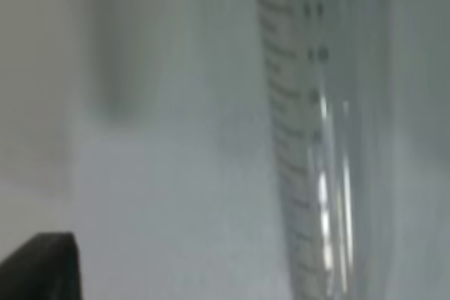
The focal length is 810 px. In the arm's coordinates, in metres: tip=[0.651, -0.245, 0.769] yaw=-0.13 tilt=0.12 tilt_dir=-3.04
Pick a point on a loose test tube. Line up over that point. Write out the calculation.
Loose test tube: at (313, 135)
Going straight down, the gripper lands at: (319, 213)
Offset right in the image ≈ -0.002 m
Offset up in the image ≈ 0.016 m
Image right, in the arm's axes = (cos(yaw), sin(yaw)) = (cos(-0.13), sin(-0.13)) = (0.992, -0.130)
Image up, in the arm's axes = (-sin(yaw), cos(yaw)) = (0.130, 0.992)
Move = offset right × image right + offset up × image up = -0.002 × (0.992, -0.130) + 0.016 × (0.130, 0.992) = (0.000, 0.016) m
New position = tip + move = (0.651, -0.245) + (0.000, 0.016) = (0.651, -0.229) m
Distance to move = √(0.000² + 0.016²) = 0.016 m
Lined up before moving (within 0.02 m)? 0.016 < 0.02, so yes
